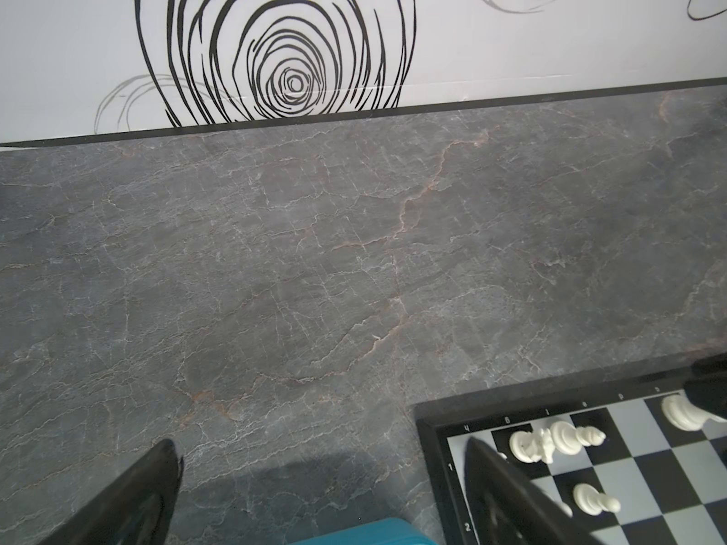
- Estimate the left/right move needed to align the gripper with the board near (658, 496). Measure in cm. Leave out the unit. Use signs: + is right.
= +23
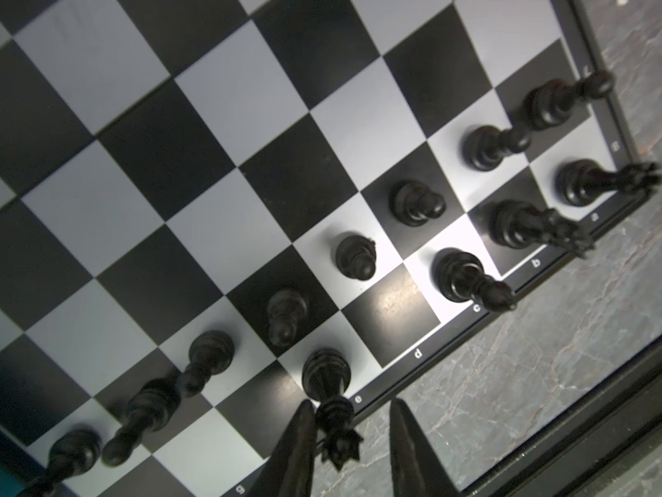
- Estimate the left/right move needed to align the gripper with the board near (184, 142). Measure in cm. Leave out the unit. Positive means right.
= -6
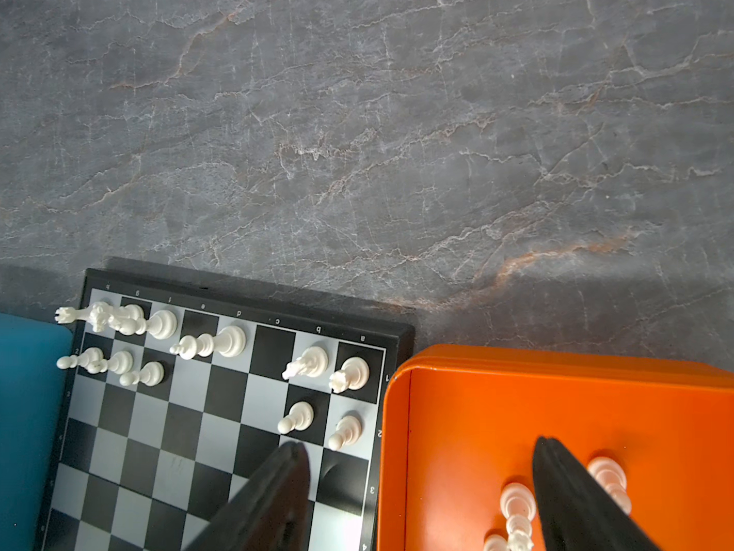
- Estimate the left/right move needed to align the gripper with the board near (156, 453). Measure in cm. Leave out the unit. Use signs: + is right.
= -19
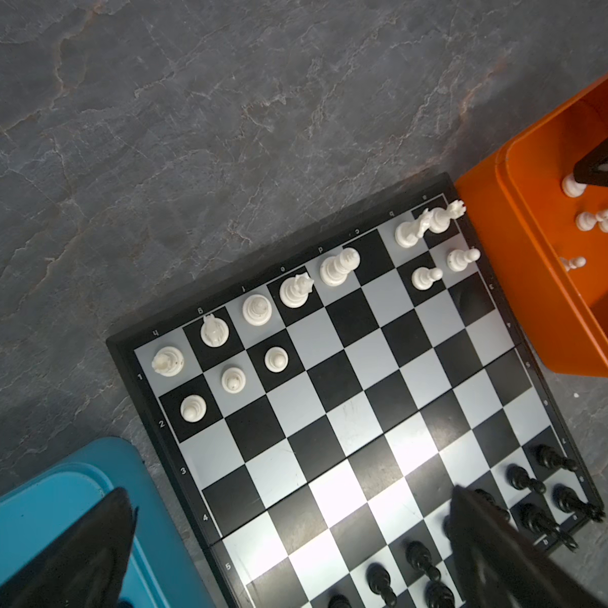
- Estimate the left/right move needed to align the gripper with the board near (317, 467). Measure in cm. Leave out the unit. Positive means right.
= +2
